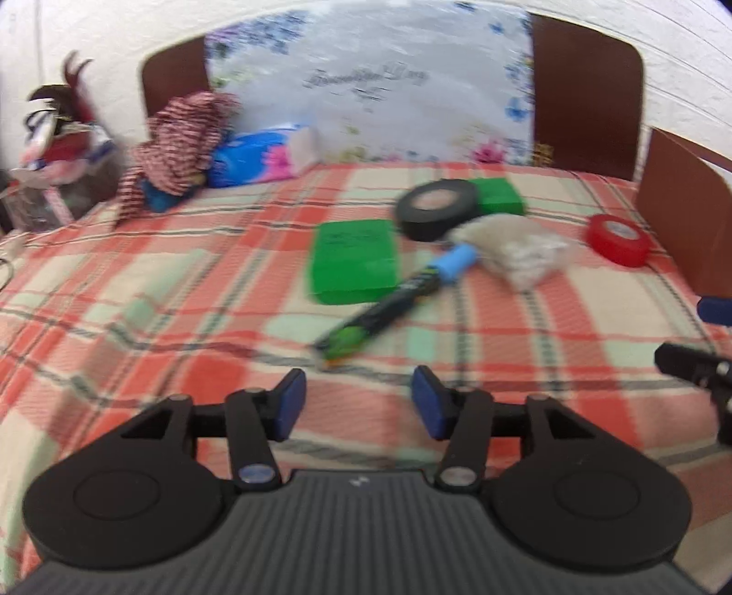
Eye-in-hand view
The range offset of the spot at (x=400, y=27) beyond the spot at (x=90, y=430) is 21.6 centimetres.
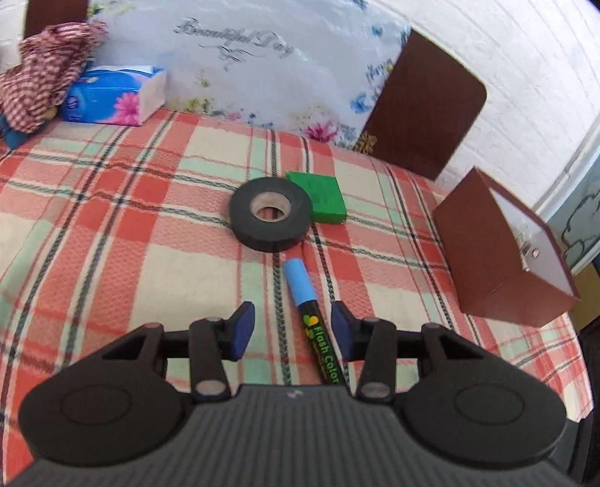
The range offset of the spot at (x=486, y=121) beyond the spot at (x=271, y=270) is 20.4 centimetres.
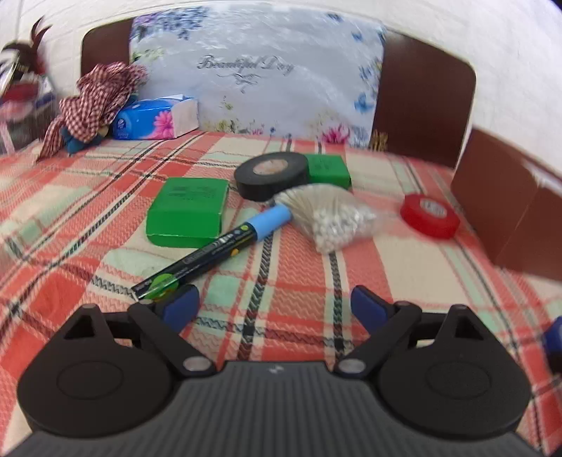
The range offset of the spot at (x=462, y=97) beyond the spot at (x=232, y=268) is 19.1 centimetres.
